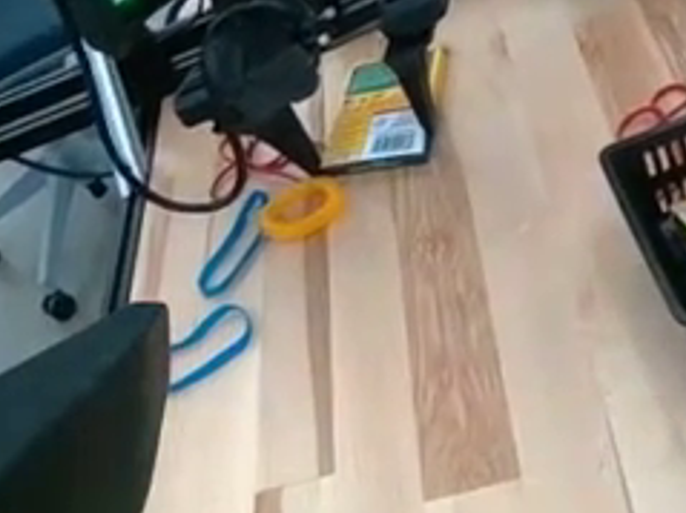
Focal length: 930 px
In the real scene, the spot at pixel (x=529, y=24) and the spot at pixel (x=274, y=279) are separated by 24.5 centimeters, point to point.
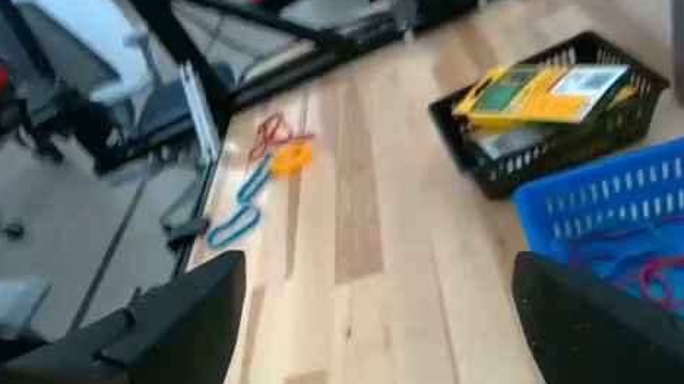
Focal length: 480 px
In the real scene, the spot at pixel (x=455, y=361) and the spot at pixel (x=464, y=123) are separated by 22.5 centimeters, point to point.
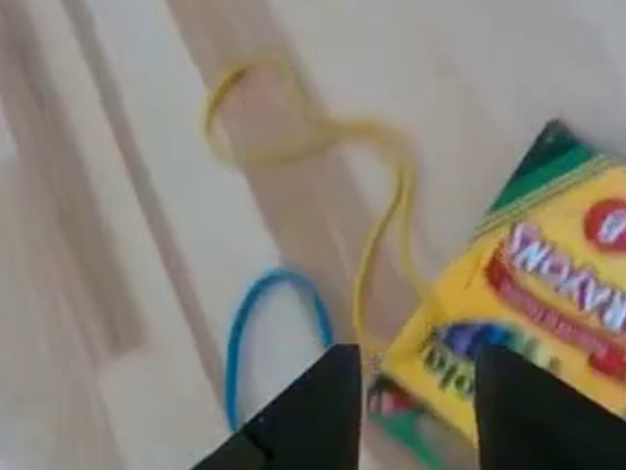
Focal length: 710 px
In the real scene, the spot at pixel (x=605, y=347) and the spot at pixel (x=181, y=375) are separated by 15.0 centimeters, point to point.
